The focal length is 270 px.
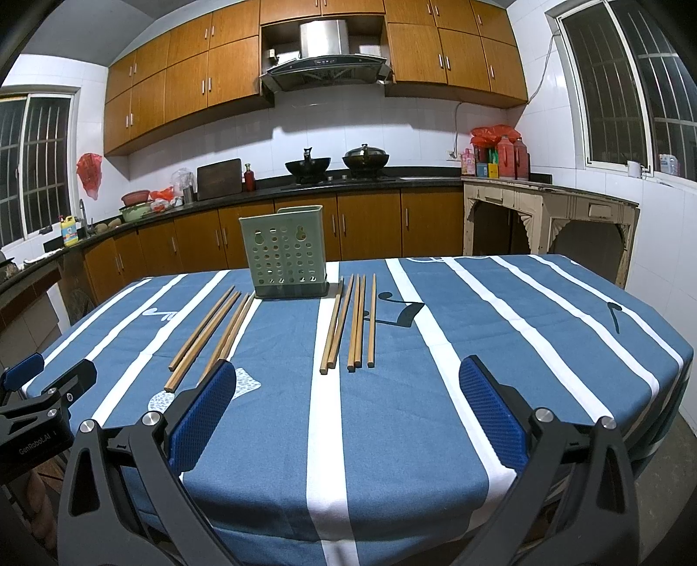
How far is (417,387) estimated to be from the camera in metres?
0.242

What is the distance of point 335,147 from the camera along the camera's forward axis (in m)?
1.928

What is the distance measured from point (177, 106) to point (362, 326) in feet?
7.172

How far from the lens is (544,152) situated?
4.738 ft

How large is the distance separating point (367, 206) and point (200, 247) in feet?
3.746

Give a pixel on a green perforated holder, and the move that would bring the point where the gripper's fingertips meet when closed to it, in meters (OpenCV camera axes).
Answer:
(285, 255), offset (-0.103, -0.081, 0.295)

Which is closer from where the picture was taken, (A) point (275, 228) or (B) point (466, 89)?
(A) point (275, 228)

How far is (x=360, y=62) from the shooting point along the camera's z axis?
4.324ft

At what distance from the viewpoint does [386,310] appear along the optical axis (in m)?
0.392

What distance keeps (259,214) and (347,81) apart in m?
1.267

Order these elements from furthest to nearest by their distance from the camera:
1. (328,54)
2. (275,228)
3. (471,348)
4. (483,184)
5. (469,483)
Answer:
(328,54) > (483,184) > (275,228) > (471,348) > (469,483)

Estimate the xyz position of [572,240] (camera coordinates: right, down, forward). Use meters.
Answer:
(1.372, -0.261, 1.210)

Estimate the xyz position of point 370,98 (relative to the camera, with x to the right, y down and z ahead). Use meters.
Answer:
(0.172, -1.472, 1.777)

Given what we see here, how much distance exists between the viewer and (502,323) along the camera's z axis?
32.7 cm

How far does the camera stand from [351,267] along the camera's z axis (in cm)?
57.5

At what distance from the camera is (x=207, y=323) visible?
383mm

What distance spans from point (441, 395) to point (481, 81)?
84.84 inches

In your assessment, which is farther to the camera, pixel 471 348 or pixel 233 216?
pixel 233 216
